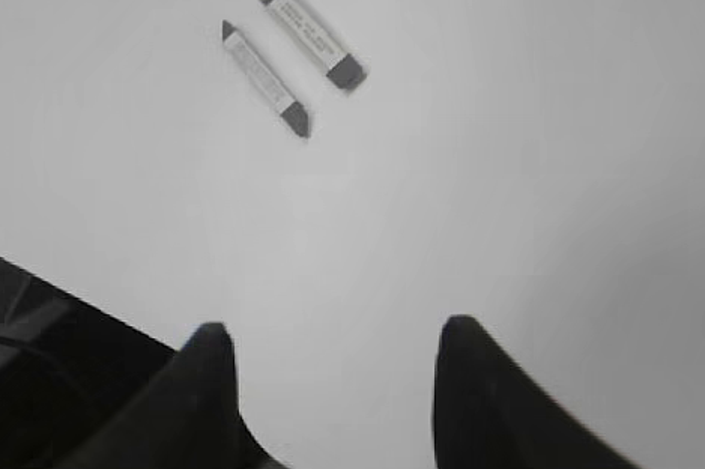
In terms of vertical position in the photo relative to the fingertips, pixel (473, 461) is further down.
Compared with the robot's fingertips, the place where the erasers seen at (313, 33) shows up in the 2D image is higher.
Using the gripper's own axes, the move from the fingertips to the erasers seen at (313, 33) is 1 centimetre to the left, 1 centimetre up and 25 centimetres forward.
